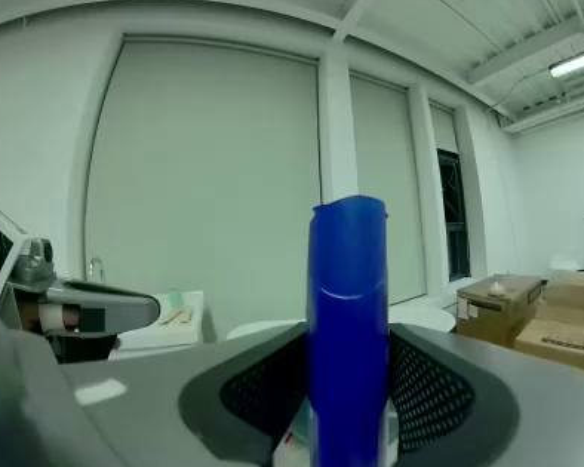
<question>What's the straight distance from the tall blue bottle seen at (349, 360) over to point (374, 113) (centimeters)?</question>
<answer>210.5 centimeters.</answer>
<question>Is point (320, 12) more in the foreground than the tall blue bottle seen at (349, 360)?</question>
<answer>No.</answer>
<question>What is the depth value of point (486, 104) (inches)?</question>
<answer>78.5 inches.</answer>
